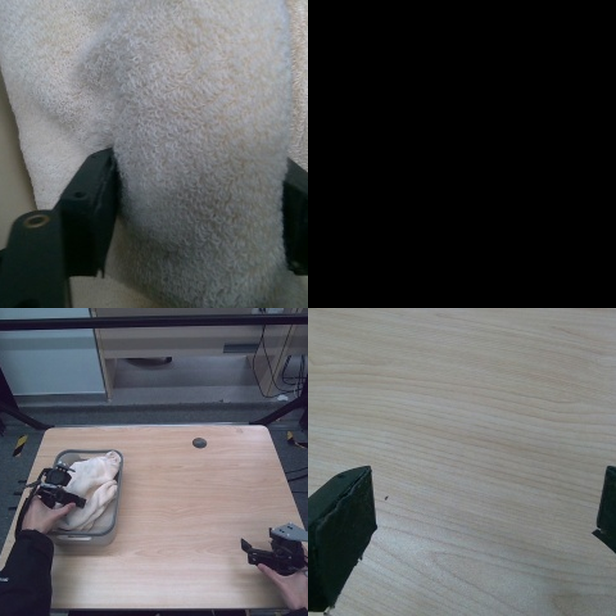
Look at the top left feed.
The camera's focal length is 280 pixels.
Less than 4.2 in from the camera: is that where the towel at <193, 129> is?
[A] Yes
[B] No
A
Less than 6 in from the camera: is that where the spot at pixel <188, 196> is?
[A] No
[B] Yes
B
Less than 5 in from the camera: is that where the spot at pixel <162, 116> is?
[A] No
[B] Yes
B
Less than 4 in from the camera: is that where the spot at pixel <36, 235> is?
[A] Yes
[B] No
A
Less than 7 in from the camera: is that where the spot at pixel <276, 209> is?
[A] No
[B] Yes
B
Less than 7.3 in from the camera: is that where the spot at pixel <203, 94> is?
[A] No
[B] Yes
B
